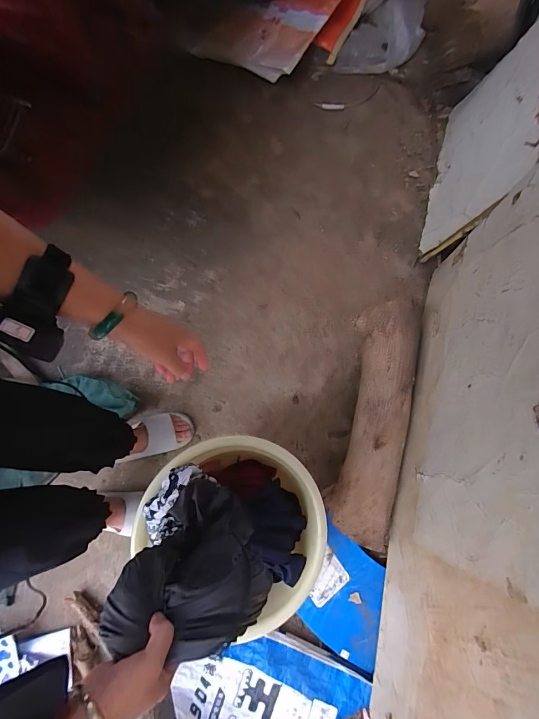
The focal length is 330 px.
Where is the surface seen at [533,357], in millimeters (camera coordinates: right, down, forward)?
(421, -3, 497)

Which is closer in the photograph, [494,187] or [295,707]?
[295,707]

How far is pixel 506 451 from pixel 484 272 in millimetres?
424

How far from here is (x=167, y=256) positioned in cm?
117.1

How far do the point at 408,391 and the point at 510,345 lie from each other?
30.1 cm

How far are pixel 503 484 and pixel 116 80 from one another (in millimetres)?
1576

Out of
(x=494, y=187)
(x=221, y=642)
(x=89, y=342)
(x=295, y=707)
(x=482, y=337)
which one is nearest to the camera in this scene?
(x=221, y=642)

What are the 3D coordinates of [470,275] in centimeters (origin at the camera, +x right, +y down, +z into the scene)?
(49.6, -20.6, 78.3)

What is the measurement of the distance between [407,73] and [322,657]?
6.208 feet

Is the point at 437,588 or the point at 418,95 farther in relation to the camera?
the point at 418,95

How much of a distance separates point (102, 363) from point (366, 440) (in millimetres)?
808

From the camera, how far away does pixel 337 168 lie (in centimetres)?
122.7

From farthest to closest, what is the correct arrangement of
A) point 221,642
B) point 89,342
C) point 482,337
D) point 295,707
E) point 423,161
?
1. point 423,161
2. point 89,342
3. point 295,707
4. point 482,337
5. point 221,642

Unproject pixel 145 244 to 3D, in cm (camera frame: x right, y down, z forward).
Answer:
(-42.2, -39.5, 119.2)

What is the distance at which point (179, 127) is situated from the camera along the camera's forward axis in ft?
4.665

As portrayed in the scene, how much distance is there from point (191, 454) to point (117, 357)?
60.2 centimetres

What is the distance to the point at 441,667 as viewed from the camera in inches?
19.58

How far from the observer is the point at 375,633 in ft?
2.495

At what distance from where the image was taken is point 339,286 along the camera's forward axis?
1064 mm

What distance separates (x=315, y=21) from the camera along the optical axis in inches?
48.83

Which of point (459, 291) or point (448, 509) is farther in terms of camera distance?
point (459, 291)

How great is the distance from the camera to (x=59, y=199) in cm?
110.1

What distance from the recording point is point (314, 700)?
72.7cm
